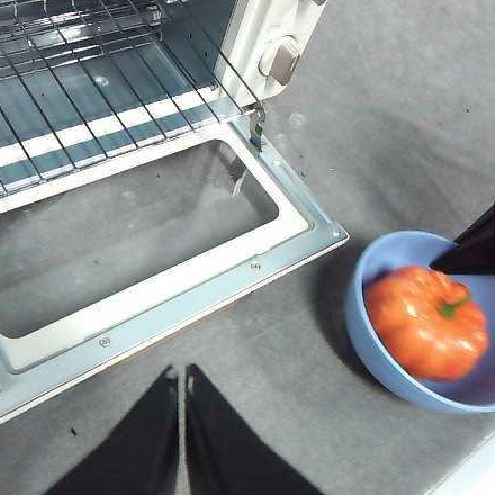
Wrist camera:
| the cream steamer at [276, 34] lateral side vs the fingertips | right |
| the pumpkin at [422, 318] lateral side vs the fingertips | right |
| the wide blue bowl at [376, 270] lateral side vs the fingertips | right |
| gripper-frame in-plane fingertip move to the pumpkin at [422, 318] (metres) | 0.17 to the right; 0.10 down |
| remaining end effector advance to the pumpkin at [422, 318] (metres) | 0.22 |
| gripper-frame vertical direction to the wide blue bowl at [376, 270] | down |
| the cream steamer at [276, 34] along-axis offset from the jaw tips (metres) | 0.34 |
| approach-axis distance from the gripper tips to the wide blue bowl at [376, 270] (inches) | 11 |
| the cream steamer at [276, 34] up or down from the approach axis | up |
